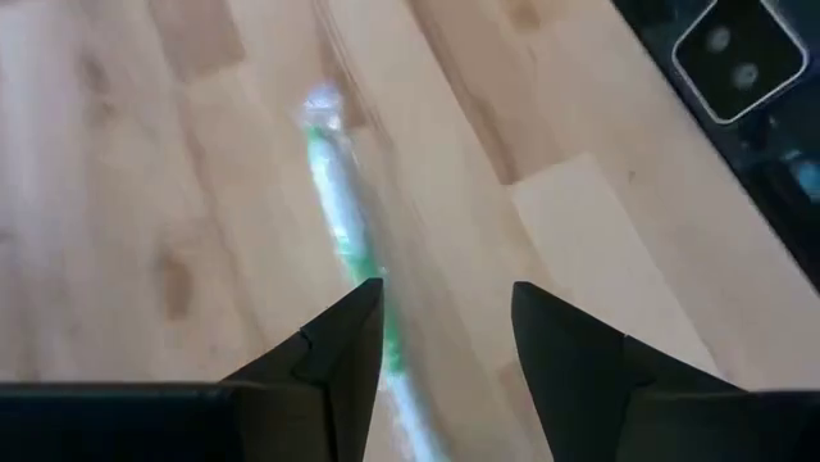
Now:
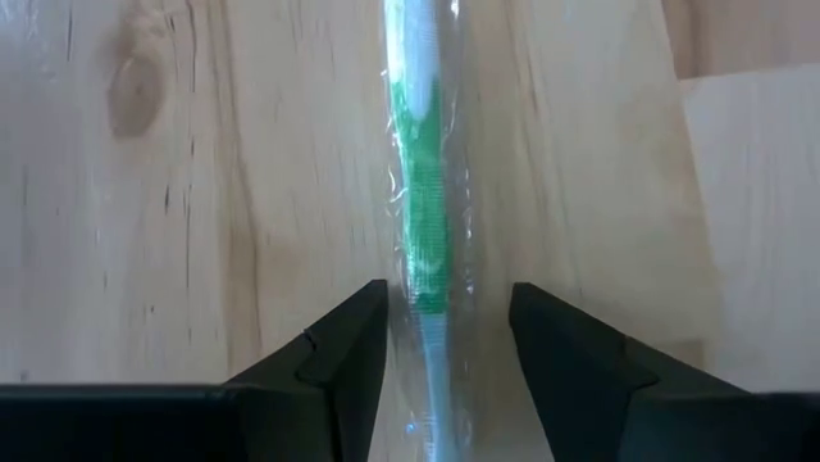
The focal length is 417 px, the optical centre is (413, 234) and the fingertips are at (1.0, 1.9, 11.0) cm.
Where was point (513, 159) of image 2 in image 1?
[420, 264]
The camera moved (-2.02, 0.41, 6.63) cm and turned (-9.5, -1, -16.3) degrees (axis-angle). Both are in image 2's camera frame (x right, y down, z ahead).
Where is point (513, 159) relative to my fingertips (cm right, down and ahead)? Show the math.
Match in image 1: (420, 264)
Lens distortion: small
With the camera's turn undone = (420, 264) rotated by (9.5, 1, 16.3) degrees = (428, 197)
Disparity in x = 428 - 513 = -85 px
Pixels from centre = 428 - 413 = 15 px
Depth = (focal length * move right - pixels from centre * move ahead) / disparity = (417 * (-2.02) - 15 * 6.63) / (-85) = (-842.34 - 99.45) / (-85) = -941.79 / (-85) = 11.1 cm
Right of the camera = (x - centre x) * depth / focal length = (513 - 413) * 11.1 / 417 = 2.7 cm
Down from the camera = (y - centre y) * depth / focal length = (159 - 234) * 11.1 / 417 = -2.0 cm
From the fingertips = (right, down, depth) - fingertips = (2.7, -2.0, 11.1) - (1.0, 1.9, 11.0) = (1.7, -3.9, 0.1) cm
Between the fingers? no
